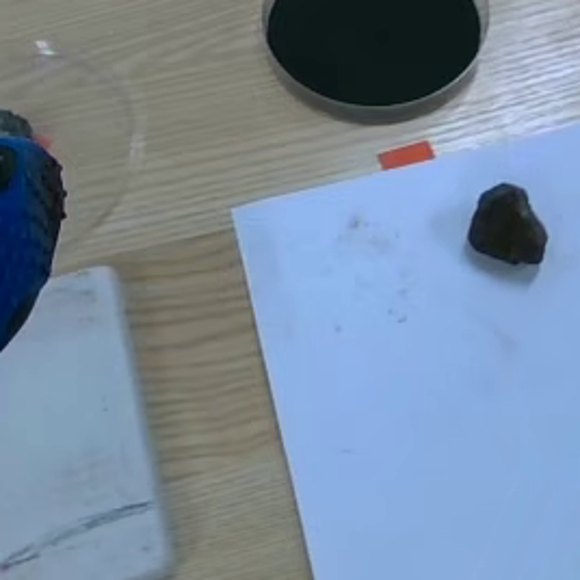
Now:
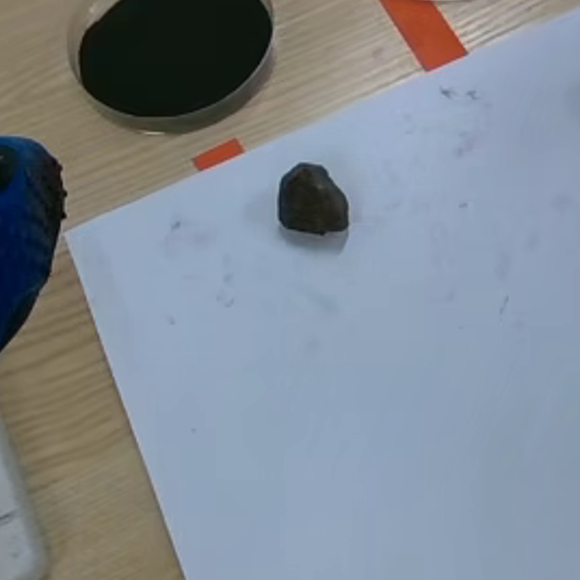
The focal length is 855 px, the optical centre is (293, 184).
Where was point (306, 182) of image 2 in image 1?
[509, 206]
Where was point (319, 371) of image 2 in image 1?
[491, 412]
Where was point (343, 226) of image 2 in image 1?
[538, 258]
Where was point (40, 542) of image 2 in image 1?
[169, 538]
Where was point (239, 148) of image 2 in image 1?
[429, 152]
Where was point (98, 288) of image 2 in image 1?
[261, 276]
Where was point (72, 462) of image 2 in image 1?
[212, 457]
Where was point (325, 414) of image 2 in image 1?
[492, 461]
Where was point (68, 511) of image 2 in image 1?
[201, 510]
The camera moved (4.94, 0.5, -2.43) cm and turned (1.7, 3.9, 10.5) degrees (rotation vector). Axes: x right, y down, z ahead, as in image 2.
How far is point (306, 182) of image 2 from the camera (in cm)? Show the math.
Match in image 1: (509, 206)
Lens distortion: small
With the camera's turn undone = (509, 206) rotated by (-1.7, -3.9, -10.5) degrees = (451, 197)
Shift in x = 451 - 306 = 145 px
Pixels from centre = 451 - 293 = 158 px
Depth = (focal length * move right - pixels from centre * move ahead) / shift = (855 * 4.94 - 158 * (-2.43)) / 145 = (4223.7 - (-383.94)) / 145 = 4607.64 / 145 = 31.8 cm
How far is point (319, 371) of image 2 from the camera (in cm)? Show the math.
Match in image 1: (491, 412)
Lens distortion: small
With the camera's turn undone = (491, 412) rotated by (-1.7, -3.9, -10.5) degrees = (472, 401)
Shift in x = 472 - 319 = 153 px
Pixels from centre = 472 - 293 = 179 px
Depth = (focal length * move right - pixels from centre * move ahead) / shift = (855 * 4.94 - 179 * (-2.43)) / 153 = (4223.7 - (-434.97)) / 153 = 4658.67 / 153 = 30.4 cm
